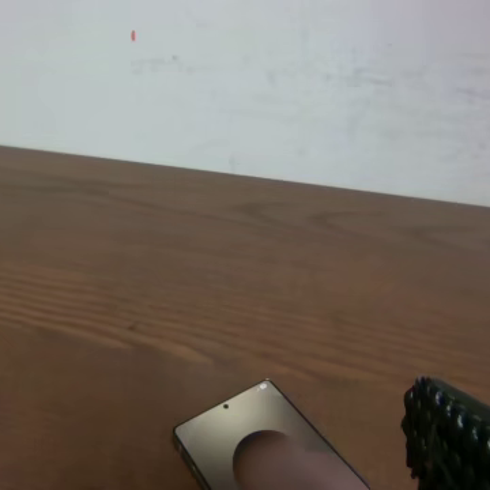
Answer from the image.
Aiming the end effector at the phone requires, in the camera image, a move down.
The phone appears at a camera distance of twenty-five centimetres.
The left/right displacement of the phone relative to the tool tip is three centimetres to the right.
